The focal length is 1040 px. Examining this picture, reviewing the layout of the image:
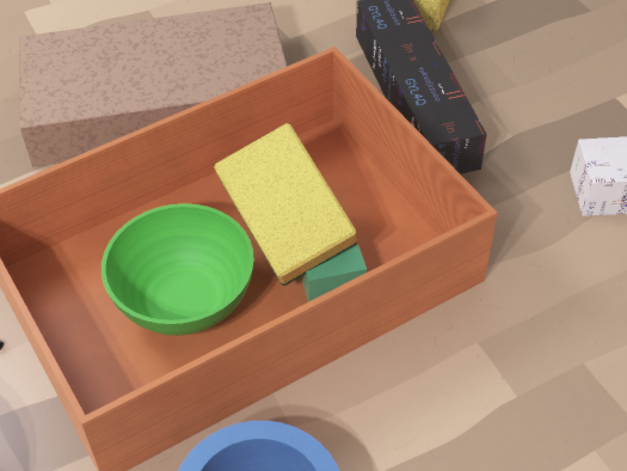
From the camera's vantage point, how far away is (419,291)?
0.708 metres

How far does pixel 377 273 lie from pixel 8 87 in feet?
1.339

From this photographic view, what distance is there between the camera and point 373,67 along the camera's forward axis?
2.917 ft

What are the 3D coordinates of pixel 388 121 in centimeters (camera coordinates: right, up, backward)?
(5.5, 8.4, -76.7)

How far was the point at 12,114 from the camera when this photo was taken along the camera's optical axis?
869 millimetres

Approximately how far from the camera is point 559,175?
815 millimetres

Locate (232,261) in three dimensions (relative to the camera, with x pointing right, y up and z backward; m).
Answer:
(-0.058, -0.018, -0.739)

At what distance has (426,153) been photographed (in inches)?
28.97

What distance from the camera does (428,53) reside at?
2.780 ft

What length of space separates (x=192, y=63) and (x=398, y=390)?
0.320 meters

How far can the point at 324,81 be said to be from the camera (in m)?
0.817

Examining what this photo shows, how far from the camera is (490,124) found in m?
0.851

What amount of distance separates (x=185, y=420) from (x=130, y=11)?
447 millimetres

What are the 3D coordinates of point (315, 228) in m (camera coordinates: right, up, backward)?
(0.002, 0.004, -0.698)

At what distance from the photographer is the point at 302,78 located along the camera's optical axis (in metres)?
0.801

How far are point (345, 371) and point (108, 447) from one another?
0.169 metres
